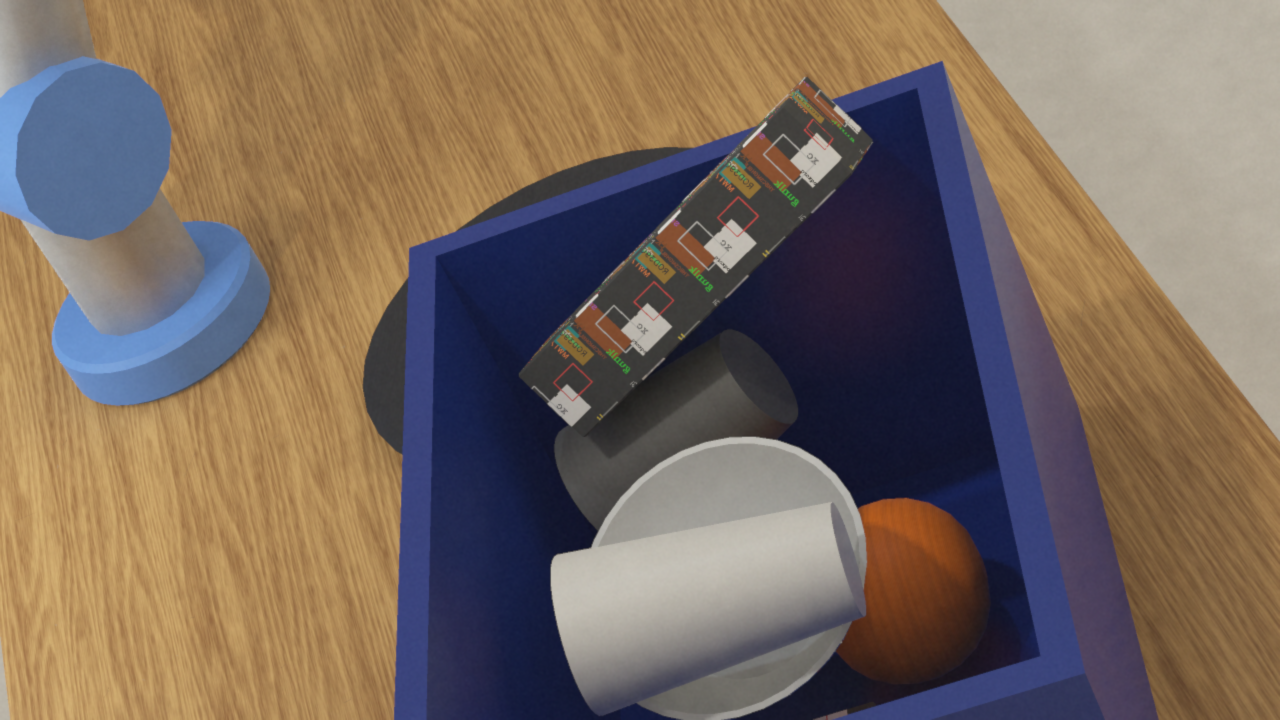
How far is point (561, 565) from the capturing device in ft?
3.698

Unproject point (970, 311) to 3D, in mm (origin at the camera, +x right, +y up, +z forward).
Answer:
(131, 19, 1116)

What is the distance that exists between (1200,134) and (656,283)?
5.538 ft

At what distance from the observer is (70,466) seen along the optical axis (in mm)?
1675

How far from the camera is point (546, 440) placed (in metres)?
1.361

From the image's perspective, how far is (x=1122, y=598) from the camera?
1.244 metres

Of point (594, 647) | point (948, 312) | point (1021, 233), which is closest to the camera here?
point (594, 647)

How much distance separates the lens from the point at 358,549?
1.513 m

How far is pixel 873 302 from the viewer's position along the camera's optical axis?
4.319ft

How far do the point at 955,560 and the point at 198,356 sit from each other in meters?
0.602

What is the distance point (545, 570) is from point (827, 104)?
0.254 meters

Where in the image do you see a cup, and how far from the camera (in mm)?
(676, 419), 1265 mm

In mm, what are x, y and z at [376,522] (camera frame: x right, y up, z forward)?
(-143, -88, 1524)

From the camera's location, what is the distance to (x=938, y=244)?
4.254 ft

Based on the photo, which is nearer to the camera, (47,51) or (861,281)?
(861,281)

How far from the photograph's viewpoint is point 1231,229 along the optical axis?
2685 millimetres

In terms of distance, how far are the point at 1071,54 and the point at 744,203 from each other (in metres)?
1.852

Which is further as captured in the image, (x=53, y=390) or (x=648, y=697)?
(x=53, y=390)
